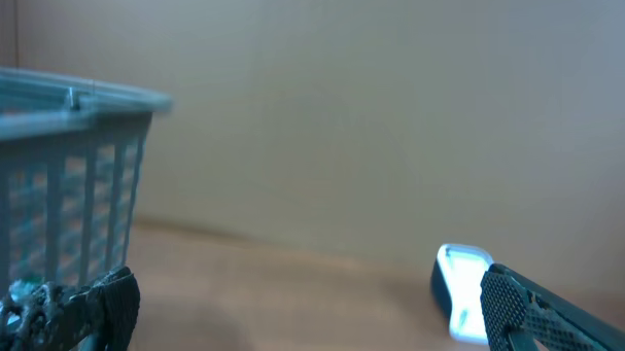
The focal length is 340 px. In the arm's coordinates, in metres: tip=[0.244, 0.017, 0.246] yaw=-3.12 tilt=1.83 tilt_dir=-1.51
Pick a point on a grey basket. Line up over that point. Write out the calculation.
Grey basket: at (65, 124)
Going straight down, the gripper lands: below the image
Offset right in the image ~ -0.158 m
Offset up in the image ~ 0.124 m
Image right, in the arm's axes = (cos(yaw), sin(yaw)) = (cos(-3.12), sin(-3.12)) = (-1.000, -0.022)
Image up, in the arm's axes = (-sin(yaw), cos(yaw)) = (0.022, -1.000)
Move = offset right * image right + offset up * image up = -0.158 * (-1.000, -0.022) + 0.124 * (0.022, -1.000) = (0.161, -0.121) m
Goal = tip + move = (0.244, 0.017) + (0.161, -0.121) = (0.405, -0.104) m
Distance to move = sqrt(0.161**2 + (-0.121)**2) = 0.201 m
Lined up already (within 0.02 m)? 0.201 >= 0.02, so no
